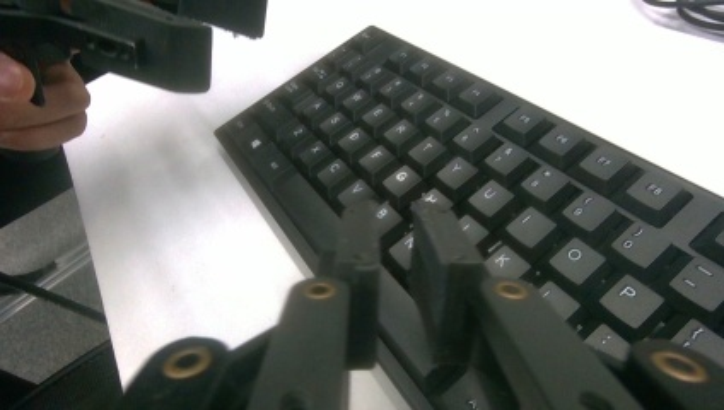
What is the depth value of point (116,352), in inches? 6.7
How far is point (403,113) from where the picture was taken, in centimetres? 19.0
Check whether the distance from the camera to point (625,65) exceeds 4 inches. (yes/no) yes
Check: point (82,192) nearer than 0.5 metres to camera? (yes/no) yes
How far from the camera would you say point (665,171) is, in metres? 0.137
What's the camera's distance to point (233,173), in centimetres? 22.4
